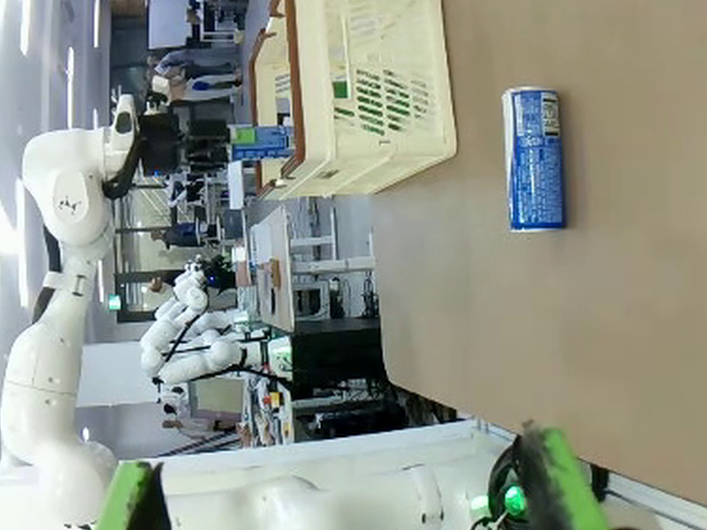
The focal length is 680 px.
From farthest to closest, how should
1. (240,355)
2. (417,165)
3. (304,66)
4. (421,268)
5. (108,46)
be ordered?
(108,46)
(240,355)
(421,268)
(417,165)
(304,66)

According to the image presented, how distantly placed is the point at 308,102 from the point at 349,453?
127.0cm

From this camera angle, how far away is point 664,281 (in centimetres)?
49.1

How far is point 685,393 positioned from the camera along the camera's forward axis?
47.0 centimetres

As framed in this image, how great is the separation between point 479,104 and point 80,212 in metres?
0.576

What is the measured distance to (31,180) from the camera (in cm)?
91.9

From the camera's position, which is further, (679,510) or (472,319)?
(472,319)

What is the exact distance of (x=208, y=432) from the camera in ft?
13.078

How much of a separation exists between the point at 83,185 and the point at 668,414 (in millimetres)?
807

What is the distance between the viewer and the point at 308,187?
0.965 meters

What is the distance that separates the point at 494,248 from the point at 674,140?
12.42 inches

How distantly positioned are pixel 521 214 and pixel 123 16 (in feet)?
17.881

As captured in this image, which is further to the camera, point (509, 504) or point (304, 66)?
point (509, 504)

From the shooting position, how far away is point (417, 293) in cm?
101.1

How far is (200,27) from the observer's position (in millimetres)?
5293

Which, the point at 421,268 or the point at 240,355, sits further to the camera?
the point at 240,355

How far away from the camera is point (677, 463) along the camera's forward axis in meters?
0.478

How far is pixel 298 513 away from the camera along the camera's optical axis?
89.8 cm

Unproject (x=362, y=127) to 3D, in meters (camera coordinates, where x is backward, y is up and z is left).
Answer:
(-0.801, 0.165, -0.011)

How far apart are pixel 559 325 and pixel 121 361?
402.0 centimetres

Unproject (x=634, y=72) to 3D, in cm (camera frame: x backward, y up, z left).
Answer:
(-49.9, 15.5, -22.6)

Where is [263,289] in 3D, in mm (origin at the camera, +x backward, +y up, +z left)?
(-3290, -119, 441)

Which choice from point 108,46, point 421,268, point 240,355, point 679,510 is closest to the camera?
point 679,510
